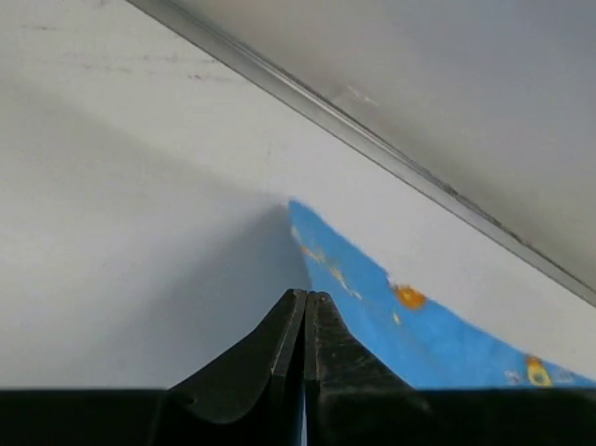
(1) Can you tell if point column 561, row 219 is more than 50 cm away from the camera? Yes or no?
Solution: yes
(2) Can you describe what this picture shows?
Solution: A dark gripper is close to a blue piece of fabric with orange and yellow markings, lying on a pale surface with a grey strip running diagonally across it.
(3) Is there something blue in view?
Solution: Yes, there is.
(4) Give an estimate of the distance between point column 423, row 89 and the cloth at column 429, row 332.
Solution: 24.6 cm
(5) Measure how far point column 361, row 160 and point column 97, row 204 are from each other.
Solution: 28.2 cm
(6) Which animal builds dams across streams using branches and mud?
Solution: Beavers build dams from branches and mud.
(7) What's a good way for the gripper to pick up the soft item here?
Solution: Pinch a raised fold or edge gently and lift it slowly so it doesn't slip out.
